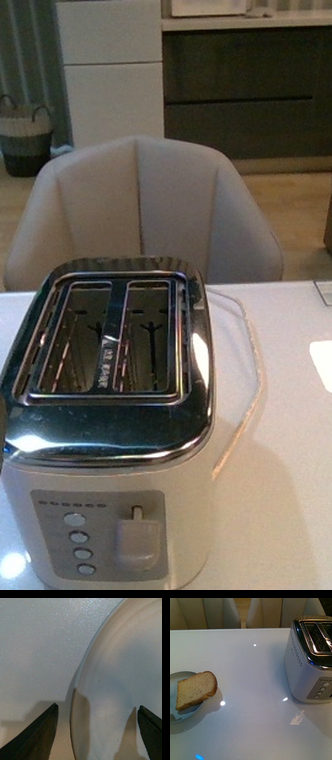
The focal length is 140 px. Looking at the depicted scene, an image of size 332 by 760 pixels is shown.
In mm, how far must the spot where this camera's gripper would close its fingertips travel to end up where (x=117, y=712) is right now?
18

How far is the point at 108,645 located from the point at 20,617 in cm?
6.7

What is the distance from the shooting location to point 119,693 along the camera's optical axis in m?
0.105

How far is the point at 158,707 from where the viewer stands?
0.109 metres

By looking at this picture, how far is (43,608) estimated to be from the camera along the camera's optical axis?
3.90 inches

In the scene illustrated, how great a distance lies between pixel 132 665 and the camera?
0.103 m

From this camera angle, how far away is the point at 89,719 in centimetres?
10.0

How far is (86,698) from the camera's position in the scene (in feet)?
0.322

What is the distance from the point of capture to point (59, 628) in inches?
3.99

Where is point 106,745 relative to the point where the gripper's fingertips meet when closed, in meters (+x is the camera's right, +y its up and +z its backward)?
(0.008, -0.030, -0.005)

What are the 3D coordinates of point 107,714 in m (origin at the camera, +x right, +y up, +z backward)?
(0.021, -0.028, -0.104)

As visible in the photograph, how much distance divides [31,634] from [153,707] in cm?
11.2

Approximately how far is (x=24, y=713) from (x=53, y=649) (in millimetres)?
57

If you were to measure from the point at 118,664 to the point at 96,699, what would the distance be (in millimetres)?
31

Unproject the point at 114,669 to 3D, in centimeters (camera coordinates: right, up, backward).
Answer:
(2.5, 0.7, -10.2)

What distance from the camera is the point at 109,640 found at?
97 mm

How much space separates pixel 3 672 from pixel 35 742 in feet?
0.208

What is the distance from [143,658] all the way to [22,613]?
0.317 ft

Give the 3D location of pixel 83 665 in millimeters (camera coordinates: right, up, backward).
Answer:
(2, 10, -95)

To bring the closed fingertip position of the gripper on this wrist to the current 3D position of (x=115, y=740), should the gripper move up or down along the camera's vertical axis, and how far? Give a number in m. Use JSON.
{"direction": "down", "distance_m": 0.027}

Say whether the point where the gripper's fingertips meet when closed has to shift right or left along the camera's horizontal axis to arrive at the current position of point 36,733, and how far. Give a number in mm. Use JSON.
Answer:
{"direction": "left", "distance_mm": 35}

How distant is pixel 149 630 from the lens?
0.102 metres
